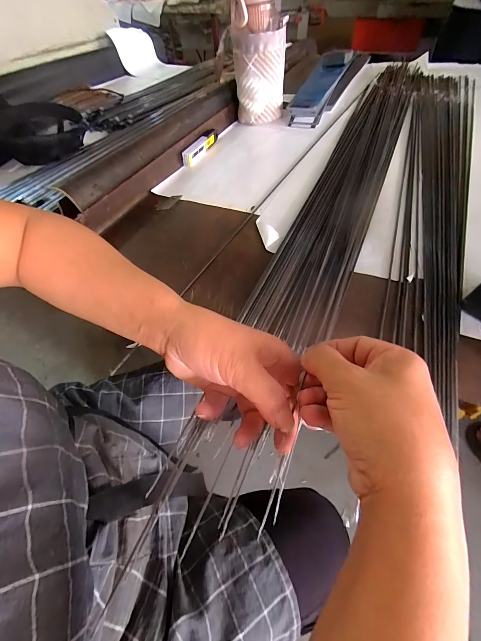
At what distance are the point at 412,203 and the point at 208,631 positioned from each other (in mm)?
571

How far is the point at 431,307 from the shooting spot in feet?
1.069

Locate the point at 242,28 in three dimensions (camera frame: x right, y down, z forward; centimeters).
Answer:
(0.1, -55.0, 51.6)

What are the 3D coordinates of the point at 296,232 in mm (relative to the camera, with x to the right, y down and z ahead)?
(74, -124, 402)

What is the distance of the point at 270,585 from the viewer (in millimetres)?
353

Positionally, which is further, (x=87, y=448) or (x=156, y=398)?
(x=156, y=398)

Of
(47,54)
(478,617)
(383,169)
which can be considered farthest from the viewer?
(47,54)

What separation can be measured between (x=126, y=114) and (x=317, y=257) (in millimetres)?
691

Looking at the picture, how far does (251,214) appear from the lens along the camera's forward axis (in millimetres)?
430

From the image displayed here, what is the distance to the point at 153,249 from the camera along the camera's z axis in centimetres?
40.3

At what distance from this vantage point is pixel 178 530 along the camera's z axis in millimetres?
370

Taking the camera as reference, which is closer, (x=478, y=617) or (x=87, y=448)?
(x=87, y=448)

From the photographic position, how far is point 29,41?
0.870 m

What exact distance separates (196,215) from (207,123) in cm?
27.7

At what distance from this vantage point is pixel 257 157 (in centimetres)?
55.3

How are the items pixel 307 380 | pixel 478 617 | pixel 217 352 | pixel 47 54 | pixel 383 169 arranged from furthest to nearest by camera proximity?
pixel 47 54, pixel 478 617, pixel 383 169, pixel 307 380, pixel 217 352

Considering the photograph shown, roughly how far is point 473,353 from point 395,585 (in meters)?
0.239

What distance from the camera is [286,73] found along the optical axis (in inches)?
32.80

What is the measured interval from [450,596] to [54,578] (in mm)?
213

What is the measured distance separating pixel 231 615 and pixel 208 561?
0.050 meters

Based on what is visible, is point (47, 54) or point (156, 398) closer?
point (156, 398)

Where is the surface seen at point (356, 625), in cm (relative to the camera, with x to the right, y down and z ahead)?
(4.7, 12.6, 13.5)

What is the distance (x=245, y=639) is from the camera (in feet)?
1.054
